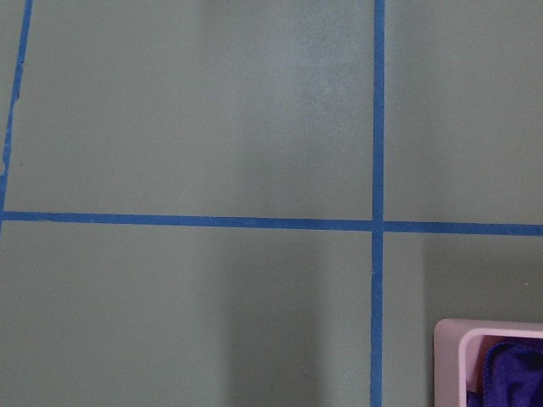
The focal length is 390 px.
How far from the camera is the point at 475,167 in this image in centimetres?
35.9

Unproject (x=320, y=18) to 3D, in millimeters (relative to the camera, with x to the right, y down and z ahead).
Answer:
(49, -188, 401)

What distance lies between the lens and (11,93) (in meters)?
0.45

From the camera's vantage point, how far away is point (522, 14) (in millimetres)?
371

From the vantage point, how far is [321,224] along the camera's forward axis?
0.37 metres

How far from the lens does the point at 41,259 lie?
0.41 metres

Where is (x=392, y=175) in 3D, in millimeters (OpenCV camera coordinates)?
(113, -26, 370)

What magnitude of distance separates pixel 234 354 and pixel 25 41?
1.386ft

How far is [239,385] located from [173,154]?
0.770 feet

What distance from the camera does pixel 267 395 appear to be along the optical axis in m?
0.36

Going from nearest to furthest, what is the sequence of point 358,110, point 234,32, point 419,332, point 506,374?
point 506,374
point 419,332
point 358,110
point 234,32

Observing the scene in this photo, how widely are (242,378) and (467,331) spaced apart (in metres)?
0.21

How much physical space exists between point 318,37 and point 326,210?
177mm

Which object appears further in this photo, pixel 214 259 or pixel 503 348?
pixel 214 259

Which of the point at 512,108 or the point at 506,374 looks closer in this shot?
the point at 506,374

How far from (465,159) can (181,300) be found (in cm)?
30.0

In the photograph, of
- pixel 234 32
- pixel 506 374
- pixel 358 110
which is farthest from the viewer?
pixel 234 32

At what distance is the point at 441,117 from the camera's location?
0.37m

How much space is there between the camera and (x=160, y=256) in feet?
1.29

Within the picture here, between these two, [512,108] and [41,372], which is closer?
[512,108]

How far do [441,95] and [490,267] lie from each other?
6.48 inches

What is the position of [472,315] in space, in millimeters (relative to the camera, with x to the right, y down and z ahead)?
(175, 99, 344)

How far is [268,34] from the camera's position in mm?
407
